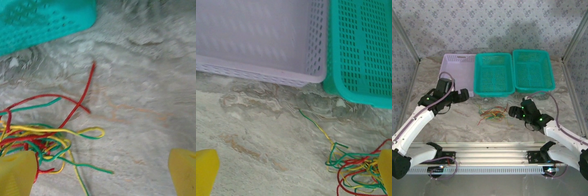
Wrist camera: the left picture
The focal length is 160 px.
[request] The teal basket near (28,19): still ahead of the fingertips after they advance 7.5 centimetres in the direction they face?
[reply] Yes.
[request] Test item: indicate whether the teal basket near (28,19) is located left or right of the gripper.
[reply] left
